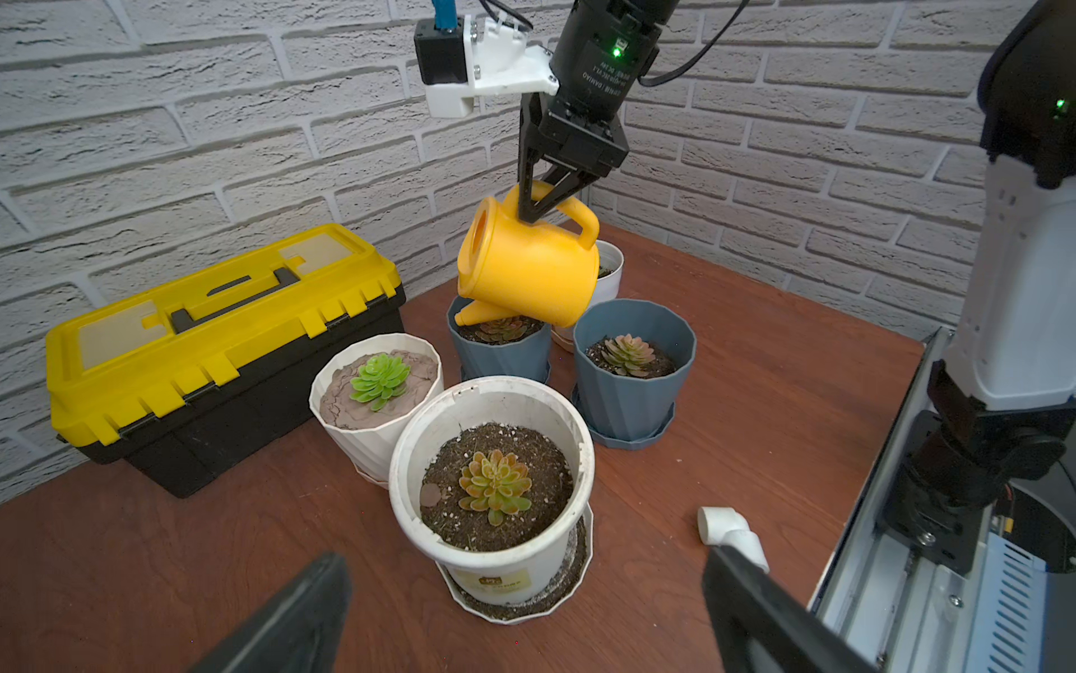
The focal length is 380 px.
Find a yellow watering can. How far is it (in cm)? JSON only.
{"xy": [528, 267], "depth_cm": 33.6}
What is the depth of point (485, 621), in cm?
35.0
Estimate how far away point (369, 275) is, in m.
0.501
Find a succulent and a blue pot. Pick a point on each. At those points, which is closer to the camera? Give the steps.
Succulent: at (495, 480), depth: about 31.8 cm
Blue pot: at (625, 402), depth: about 41.2 cm
Comparison: 31.8 < 41.2
Closer to the camera: succulent
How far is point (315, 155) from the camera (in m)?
0.565
